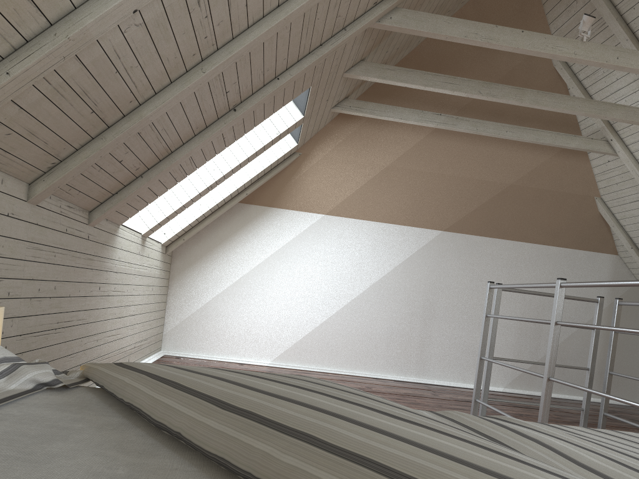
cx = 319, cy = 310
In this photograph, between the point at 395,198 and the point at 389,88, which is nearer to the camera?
the point at 389,88

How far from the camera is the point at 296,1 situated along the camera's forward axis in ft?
5.87

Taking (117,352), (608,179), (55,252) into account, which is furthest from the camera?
(608,179)

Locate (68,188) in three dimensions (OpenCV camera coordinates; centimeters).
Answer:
(-89, -44, 195)

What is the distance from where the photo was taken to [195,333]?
4.45m

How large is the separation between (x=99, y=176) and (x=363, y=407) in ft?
6.14

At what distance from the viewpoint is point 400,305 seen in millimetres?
4610

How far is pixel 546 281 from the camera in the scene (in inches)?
186

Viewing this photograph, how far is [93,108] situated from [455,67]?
297 centimetres

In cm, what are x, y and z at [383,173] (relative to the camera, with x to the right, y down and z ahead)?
(50, -107, 430)

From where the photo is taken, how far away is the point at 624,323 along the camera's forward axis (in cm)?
481

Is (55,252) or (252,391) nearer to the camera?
(252,391)

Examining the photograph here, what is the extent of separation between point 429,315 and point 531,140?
5.18 feet

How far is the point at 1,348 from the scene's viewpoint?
71 centimetres

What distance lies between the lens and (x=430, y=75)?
10.3 feet

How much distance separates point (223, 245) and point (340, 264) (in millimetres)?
971

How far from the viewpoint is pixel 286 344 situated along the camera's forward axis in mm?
4526

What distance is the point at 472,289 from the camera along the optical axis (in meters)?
4.67

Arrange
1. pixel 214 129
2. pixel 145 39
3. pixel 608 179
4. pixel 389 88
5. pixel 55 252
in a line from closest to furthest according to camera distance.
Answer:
pixel 145 39, pixel 55 252, pixel 214 129, pixel 389 88, pixel 608 179

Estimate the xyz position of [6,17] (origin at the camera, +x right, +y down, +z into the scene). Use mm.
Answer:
(-598, -562, 1049)

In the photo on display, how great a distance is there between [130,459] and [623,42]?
376cm

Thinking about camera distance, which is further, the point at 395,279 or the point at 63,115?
the point at 395,279

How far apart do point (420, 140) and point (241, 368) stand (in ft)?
7.19
